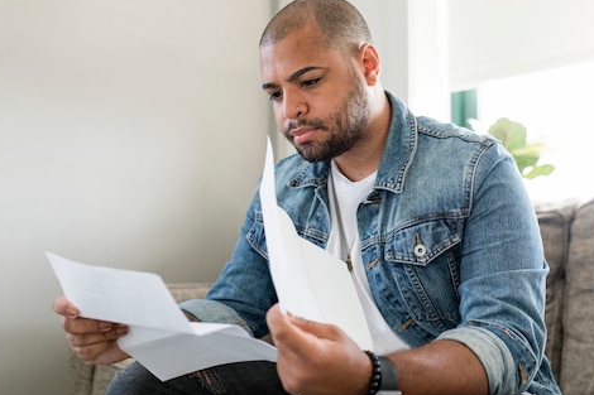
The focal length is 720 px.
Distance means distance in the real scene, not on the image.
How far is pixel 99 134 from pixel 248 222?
4.08ft

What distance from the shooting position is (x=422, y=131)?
1236mm

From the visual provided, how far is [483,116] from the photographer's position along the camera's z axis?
265 centimetres

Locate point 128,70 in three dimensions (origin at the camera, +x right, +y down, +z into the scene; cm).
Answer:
(-58, -44, 249)

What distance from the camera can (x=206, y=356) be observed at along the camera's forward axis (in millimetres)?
940

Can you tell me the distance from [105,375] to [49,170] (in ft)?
2.48

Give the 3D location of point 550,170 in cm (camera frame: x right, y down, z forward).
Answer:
(76, -8, 215)

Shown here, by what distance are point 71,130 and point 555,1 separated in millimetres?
1614

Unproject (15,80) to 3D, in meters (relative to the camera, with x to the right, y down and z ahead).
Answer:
(-0.87, -0.36, 2.24)

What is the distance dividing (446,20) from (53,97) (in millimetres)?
1407

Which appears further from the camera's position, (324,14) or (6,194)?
(6,194)

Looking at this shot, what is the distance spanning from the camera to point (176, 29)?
2.63 meters

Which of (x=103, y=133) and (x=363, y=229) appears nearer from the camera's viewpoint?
(x=363, y=229)

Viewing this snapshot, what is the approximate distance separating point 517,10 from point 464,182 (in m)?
1.55

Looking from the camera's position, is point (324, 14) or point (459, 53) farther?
point (459, 53)

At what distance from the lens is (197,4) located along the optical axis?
2.70 m

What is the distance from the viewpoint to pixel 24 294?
223 cm

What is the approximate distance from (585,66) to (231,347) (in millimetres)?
1796

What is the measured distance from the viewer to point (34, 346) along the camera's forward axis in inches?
88.4

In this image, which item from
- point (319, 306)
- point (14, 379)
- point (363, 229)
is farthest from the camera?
point (14, 379)

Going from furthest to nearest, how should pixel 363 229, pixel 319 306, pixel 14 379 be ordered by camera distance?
pixel 14 379 > pixel 363 229 > pixel 319 306

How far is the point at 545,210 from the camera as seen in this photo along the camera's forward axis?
5.99 feet

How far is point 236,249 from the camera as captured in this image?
52.4 inches
